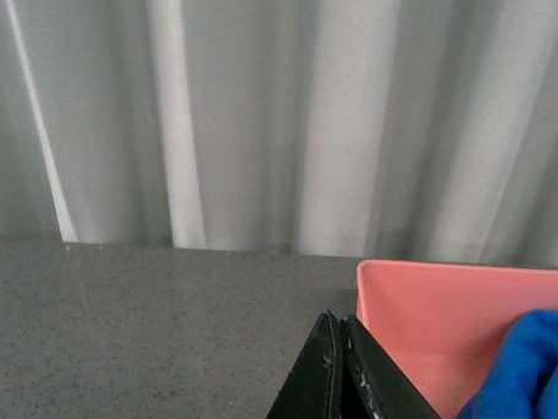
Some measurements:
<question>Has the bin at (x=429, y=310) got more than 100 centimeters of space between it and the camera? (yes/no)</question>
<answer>No</answer>
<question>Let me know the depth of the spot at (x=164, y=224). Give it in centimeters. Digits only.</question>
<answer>62.2</answer>
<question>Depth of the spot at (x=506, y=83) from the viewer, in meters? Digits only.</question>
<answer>0.462</answer>
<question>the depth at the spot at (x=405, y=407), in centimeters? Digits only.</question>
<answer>7.0</answer>
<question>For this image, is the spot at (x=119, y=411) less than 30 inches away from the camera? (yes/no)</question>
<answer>Yes</answer>
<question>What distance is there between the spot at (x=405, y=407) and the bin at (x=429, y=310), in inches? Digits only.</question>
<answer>15.6</answer>
